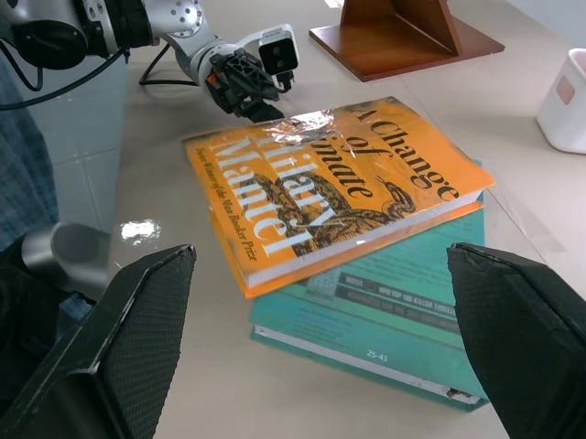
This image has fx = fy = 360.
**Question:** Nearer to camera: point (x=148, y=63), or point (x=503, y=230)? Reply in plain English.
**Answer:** The nearer one is point (x=503, y=230).

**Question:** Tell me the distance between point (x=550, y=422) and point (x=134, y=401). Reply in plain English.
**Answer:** Best guess: 0.072 meters.

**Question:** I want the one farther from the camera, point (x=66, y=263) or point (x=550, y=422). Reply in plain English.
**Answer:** I think point (x=66, y=263).

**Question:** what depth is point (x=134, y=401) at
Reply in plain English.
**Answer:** The depth is 0.063 meters.

